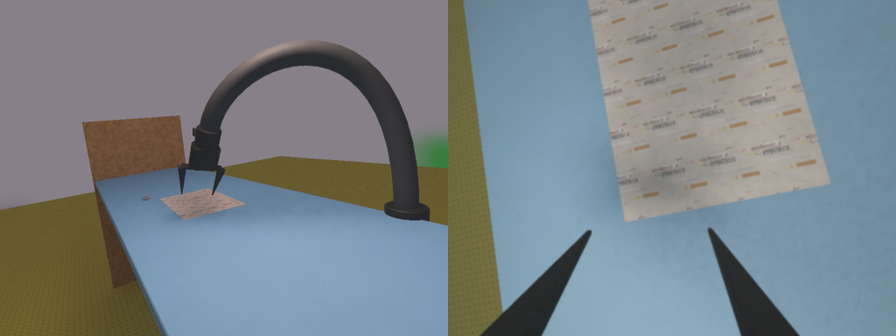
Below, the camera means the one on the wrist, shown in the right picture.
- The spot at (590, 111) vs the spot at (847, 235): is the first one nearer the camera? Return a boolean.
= false
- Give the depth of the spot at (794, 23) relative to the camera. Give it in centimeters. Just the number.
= 22.3
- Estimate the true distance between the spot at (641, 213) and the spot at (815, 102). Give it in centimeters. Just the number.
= 21.1
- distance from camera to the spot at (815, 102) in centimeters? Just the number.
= 21.3
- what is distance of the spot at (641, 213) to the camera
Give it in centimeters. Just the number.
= 23.1
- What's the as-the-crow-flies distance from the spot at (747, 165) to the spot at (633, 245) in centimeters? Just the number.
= 14.6
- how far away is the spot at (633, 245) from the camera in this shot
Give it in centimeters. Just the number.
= 23.0
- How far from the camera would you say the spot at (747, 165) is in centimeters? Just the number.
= 21.8
